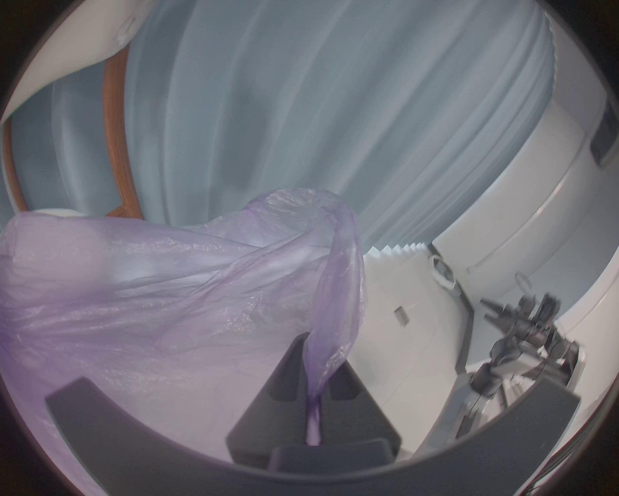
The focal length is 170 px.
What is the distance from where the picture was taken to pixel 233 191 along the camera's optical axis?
44.0 cm

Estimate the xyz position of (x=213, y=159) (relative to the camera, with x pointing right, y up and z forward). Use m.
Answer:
(-0.216, 0.201, 0.320)

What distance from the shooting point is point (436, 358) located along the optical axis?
0.84 metres

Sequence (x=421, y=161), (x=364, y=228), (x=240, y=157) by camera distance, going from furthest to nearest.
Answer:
(x=364, y=228)
(x=421, y=161)
(x=240, y=157)

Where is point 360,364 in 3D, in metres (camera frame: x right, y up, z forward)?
(0.228, -0.519, 0.644)

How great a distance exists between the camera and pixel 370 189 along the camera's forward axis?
58.9 centimetres

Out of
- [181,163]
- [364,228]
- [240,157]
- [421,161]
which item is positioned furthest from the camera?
[364,228]

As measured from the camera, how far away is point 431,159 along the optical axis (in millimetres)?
532

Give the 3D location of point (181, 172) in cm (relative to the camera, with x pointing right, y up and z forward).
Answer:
(-26.9, 15.9, 27.8)

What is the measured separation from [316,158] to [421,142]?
1.192ft

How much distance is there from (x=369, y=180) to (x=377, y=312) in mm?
705

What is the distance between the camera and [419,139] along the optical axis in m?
0.43

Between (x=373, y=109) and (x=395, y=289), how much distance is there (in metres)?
1.08

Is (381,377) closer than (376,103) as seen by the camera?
No

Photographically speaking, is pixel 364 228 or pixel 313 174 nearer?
pixel 313 174

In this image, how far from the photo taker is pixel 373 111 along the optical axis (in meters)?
0.32

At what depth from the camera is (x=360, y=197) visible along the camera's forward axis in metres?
0.62

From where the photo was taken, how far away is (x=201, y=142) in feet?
0.85

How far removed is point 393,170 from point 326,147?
26.9 cm

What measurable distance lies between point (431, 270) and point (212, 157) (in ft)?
6.70

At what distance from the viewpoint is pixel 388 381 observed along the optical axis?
0.62m

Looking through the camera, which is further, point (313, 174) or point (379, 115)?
point (313, 174)

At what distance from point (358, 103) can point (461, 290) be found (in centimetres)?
242.3
